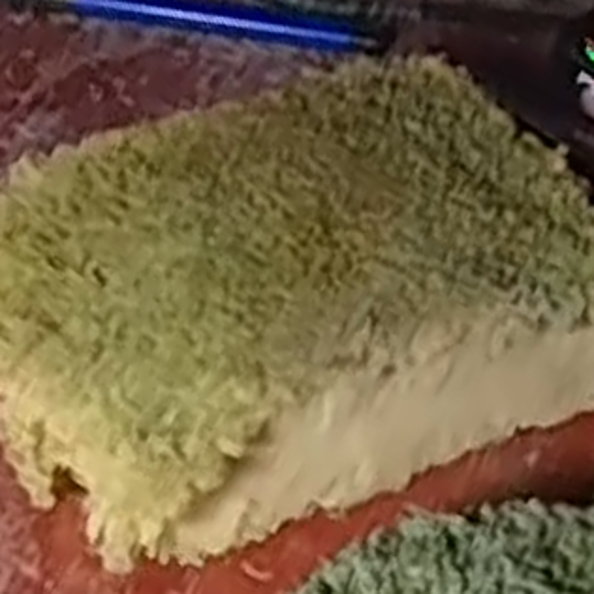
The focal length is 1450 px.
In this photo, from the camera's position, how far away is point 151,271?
0.978 feet

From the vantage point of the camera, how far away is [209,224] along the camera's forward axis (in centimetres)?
30.4

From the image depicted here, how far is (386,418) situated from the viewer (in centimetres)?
29.7

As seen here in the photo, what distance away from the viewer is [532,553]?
25.1 centimetres

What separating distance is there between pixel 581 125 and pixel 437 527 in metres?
0.180

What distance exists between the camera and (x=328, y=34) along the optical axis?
1.371 feet

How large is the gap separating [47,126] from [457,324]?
150 mm

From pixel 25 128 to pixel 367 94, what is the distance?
0.102m

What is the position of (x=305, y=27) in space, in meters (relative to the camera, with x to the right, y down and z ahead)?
(0.002, -0.079, 0.420)

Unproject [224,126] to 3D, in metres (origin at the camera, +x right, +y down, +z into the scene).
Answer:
(-0.016, -0.038, 0.325)

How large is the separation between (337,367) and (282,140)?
2.61 inches

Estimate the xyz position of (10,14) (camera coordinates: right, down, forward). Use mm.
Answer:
(-84, -83, 421)

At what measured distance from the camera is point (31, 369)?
0.946ft

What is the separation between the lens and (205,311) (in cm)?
29.0

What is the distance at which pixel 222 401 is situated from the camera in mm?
277

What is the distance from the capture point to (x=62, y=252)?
1.001ft
